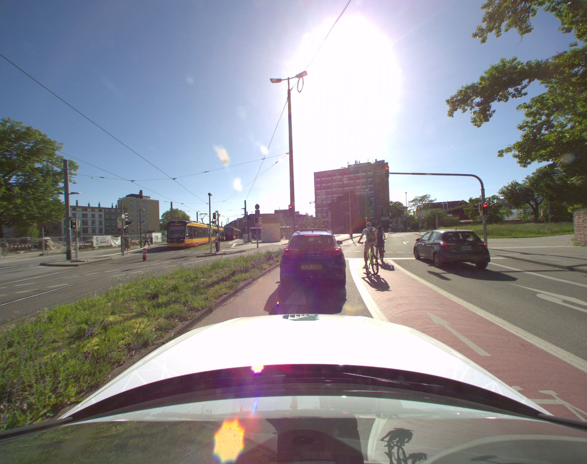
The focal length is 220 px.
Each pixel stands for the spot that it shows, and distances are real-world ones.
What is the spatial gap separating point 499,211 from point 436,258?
90099 mm

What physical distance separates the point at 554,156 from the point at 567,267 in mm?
7794

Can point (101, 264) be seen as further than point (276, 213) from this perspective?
No

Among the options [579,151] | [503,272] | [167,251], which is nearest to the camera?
[503,272]

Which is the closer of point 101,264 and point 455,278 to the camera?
point 455,278

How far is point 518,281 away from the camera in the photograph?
618cm

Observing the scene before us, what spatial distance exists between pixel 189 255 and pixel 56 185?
4158 cm

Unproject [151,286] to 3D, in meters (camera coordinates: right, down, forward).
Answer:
(-3.36, 1.28, 5.07)

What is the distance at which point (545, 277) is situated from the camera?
261 inches

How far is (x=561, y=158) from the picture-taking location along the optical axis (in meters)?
11.9

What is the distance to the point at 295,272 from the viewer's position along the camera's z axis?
5.64 meters

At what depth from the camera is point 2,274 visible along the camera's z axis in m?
10.6

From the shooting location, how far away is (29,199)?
33024 millimetres

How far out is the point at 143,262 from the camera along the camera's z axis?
538 inches

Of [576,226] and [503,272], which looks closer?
[503,272]

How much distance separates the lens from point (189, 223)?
1044 inches

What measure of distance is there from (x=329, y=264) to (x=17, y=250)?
4769 centimetres

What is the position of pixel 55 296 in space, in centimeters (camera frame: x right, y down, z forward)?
(-664, 177, 602)

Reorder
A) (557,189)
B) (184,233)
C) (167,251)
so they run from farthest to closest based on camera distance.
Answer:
(184,233), (167,251), (557,189)

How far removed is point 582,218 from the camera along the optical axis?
1399cm

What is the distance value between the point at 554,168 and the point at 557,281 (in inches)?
418

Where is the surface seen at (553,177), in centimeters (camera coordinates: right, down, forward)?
(1492, -306, 1280)

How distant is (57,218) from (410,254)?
52614 millimetres
